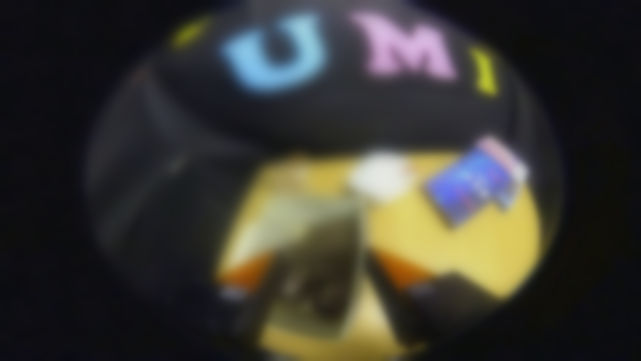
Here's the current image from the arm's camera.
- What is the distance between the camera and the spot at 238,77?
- 38.3 centimetres
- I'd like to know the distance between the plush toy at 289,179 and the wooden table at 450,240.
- 51.4 centimetres
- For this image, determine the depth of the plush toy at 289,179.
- 51.6 centimetres
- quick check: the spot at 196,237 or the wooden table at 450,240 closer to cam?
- the wooden table at 450,240
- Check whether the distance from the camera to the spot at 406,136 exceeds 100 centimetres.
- nope
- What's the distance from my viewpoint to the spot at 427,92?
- 39.8 centimetres
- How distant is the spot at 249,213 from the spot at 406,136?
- 68.6 centimetres
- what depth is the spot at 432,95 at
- 40.2 centimetres
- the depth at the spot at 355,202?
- 27.0 centimetres
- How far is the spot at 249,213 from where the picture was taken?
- 55.3 centimetres
